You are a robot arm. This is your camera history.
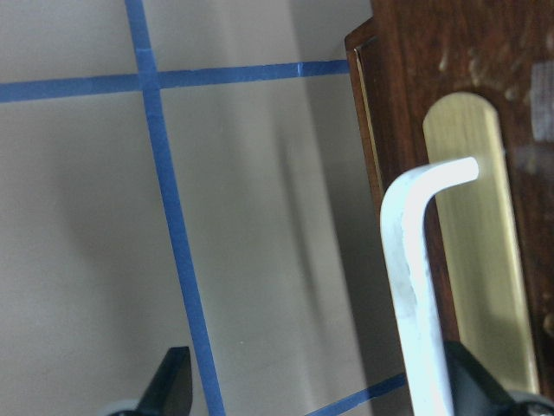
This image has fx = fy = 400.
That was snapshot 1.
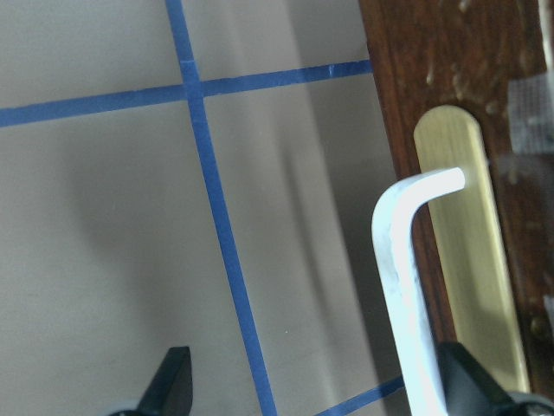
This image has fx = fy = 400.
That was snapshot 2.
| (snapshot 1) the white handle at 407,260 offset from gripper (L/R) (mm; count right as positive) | 30 |
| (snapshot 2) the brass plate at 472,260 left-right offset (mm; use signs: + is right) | 61 |
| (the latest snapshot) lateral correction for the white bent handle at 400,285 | right |
